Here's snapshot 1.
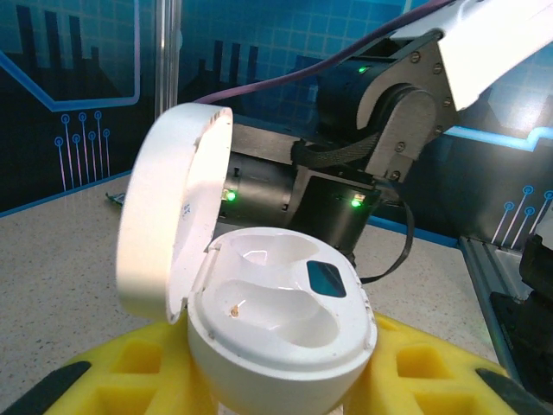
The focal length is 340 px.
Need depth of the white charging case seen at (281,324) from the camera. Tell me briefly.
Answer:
Looks like 6.3 centimetres.
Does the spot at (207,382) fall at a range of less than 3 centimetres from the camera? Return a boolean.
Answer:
false
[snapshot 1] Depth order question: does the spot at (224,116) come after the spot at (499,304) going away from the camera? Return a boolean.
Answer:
false
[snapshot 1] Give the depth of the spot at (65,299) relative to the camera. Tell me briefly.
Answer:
37.3 centimetres, roughly.
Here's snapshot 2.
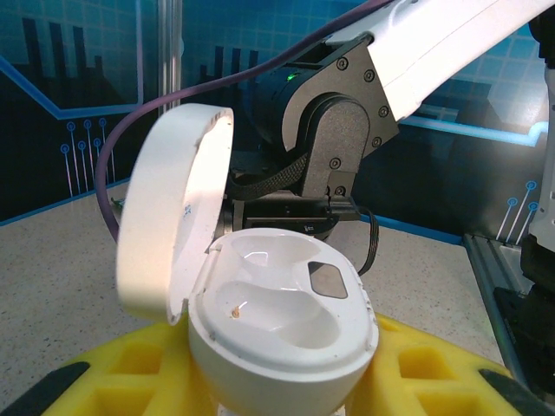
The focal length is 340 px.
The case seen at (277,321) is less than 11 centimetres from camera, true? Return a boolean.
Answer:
true
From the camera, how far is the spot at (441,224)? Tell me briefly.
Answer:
Approximately 71.9 centimetres.
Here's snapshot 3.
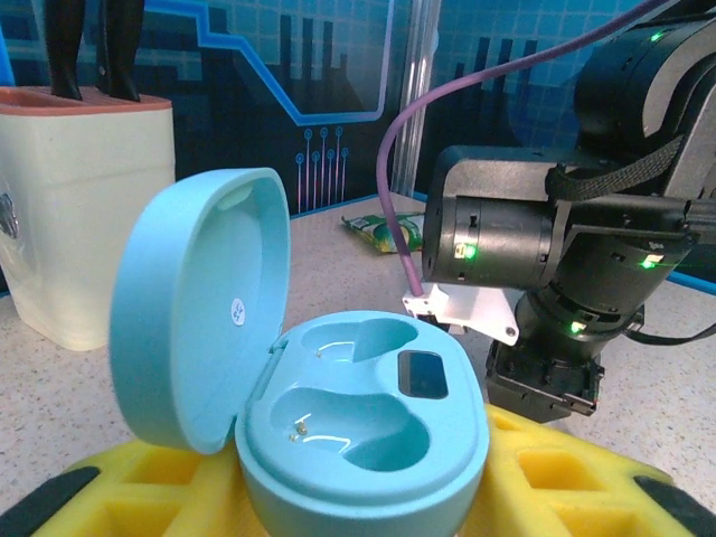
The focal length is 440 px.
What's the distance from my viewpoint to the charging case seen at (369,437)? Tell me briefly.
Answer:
Roughly 7.1 centimetres from the viewpoint.
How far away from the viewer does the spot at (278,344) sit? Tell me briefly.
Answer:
Maybe 8.9 centimetres.
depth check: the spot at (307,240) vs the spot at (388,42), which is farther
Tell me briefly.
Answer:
The spot at (388,42), it's more distant.
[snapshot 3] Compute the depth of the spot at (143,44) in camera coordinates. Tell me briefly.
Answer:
About 49.6 centimetres from the camera.
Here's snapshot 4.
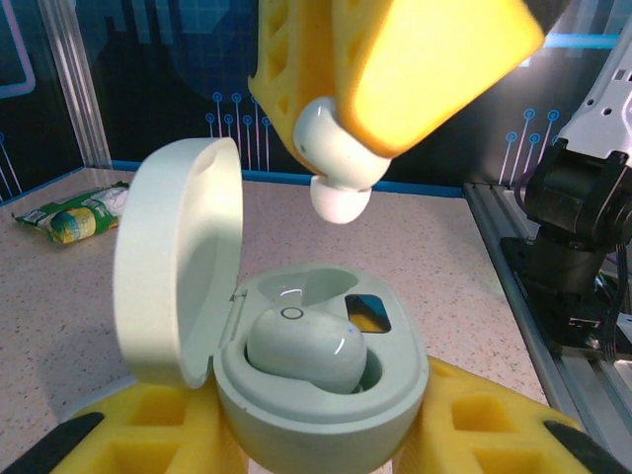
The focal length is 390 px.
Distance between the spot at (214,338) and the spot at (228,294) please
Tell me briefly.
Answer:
Around 1.6 centimetres, point to point.
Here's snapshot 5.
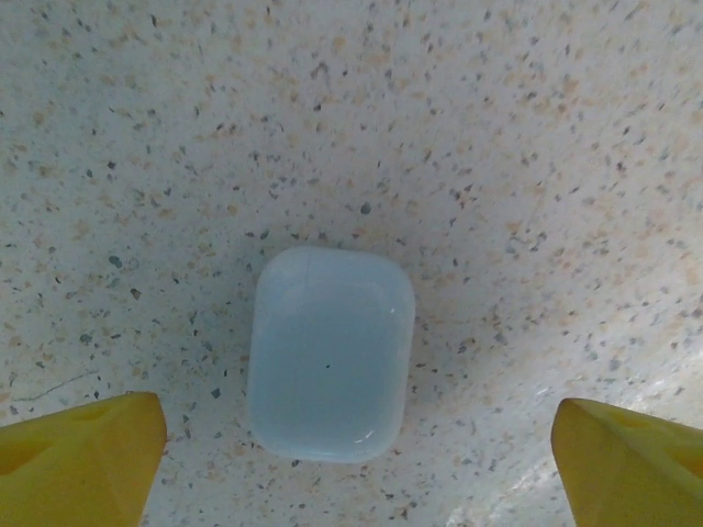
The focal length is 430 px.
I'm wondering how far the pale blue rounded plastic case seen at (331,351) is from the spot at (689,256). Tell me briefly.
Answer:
~11.1 centimetres
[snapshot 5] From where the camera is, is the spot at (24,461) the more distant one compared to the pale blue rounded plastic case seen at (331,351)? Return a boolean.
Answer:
false
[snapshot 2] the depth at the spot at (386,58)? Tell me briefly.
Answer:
18.2 centimetres from the camera.
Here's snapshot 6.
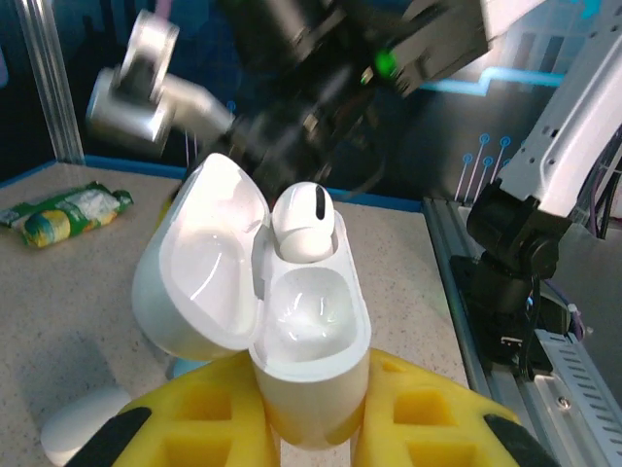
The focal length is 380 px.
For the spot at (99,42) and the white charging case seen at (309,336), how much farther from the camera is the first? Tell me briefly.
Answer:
Close to 61.2 centimetres.
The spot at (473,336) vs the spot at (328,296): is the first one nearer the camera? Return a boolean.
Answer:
false
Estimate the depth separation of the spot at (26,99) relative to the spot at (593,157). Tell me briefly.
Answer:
33.7 centimetres more distance.
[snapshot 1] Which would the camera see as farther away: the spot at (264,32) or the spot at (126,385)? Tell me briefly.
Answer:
The spot at (264,32) is the farther one.
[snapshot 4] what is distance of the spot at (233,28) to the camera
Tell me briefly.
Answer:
63.9 centimetres from the camera.
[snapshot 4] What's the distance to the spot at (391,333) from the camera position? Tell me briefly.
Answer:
Around 7.4 centimetres.
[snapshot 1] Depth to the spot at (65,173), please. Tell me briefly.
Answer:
Approximately 63.4 centimetres.
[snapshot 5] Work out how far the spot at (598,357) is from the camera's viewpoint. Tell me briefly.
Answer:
I'd estimate 13.0 centimetres.
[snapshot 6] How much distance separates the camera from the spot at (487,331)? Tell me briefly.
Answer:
Its depth is about 40.9 centimetres.
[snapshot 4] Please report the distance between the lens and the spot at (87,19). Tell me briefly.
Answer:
67.2 centimetres, roughly.
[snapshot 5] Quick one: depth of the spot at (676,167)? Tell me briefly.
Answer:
I'd say 12.6 centimetres.
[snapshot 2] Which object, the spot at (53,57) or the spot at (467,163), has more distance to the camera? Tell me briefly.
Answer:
I'd go with the spot at (467,163).
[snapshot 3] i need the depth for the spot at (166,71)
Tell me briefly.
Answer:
About 52.5 centimetres from the camera.
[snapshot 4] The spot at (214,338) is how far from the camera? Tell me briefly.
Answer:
Approximately 7.3 centimetres.
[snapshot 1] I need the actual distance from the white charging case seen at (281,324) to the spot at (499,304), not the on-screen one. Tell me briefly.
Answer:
About 53.5 centimetres apart.
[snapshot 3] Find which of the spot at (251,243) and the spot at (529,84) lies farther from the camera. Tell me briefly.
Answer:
The spot at (529,84) is the more distant one.
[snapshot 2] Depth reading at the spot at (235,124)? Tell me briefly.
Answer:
Roughly 81.2 centimetres.
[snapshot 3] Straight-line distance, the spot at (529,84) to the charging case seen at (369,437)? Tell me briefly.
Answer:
About 80.3 centimetres, straight-line.
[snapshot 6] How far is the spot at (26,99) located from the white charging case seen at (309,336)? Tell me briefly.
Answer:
They're about 84.4 centimetres apart.
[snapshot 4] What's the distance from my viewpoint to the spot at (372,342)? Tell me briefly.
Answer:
It's about 7.1 centimetres away.
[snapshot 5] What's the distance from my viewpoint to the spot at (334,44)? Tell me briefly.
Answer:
About 12.7 centimetres.
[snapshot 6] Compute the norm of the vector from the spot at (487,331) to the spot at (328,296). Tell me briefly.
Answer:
About 39.7 centimetres.
